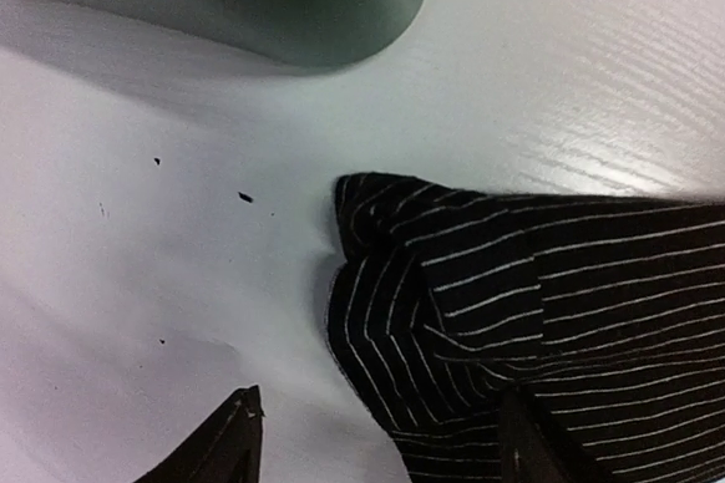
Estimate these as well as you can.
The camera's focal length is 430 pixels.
<question>fingertips to the black pinstriped cloth garment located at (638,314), forward component along the tool axis only, in cm?</question>
<answer>1.0 cm.</answer>
<question>Is the target, the black pinstriped cloth garment, left or right of where the fingers are?</question>
<answer>Right.</answer>
<question>Which vertical way does the arm shift, in its camera's picture, to aim straight at the black pinstriped cloth garment?</question>
<answer>Up.</answer>
